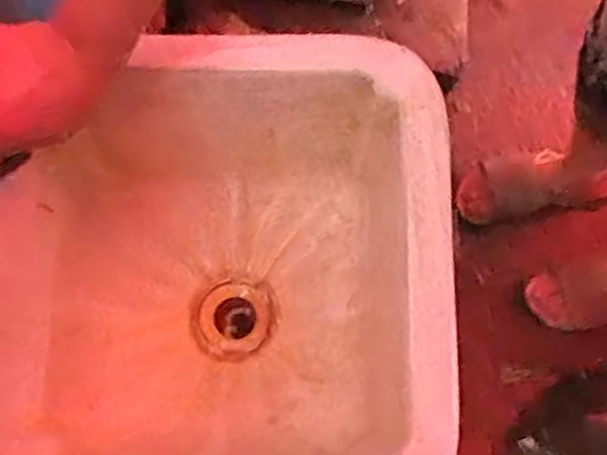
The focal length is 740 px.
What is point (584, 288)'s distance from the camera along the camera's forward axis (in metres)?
1.101

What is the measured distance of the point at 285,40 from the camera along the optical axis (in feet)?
1.775

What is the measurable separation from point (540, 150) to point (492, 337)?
0.291 m

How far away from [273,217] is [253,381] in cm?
15.6

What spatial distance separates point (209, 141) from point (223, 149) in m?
0.015

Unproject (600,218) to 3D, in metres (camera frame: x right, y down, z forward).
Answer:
(0.453, -0.013, 1.122)

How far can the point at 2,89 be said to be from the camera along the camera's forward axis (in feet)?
1.521

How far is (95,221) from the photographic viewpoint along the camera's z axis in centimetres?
65.7

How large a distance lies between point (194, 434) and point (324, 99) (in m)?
0.312

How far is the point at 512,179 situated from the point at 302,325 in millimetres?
537

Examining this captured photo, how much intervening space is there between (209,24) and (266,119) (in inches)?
18.90

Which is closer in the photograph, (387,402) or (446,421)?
(446,421)

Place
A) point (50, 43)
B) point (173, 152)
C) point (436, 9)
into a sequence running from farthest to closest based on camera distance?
point (436, 9) → point (173, 152) → point (50, 43)

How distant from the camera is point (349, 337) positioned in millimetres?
657

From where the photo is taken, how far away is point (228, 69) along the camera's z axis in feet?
1.774

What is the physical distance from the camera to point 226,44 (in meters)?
0.545

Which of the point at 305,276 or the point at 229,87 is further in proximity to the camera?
the point at 305,276

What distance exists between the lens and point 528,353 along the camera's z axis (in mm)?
1097

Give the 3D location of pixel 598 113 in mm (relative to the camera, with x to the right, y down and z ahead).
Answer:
(327, -127, 819)

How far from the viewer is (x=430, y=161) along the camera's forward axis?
516 millimetres

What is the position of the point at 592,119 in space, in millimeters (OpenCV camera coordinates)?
(328, -122, 837)

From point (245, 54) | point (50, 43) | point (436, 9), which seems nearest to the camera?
point (50, 43)
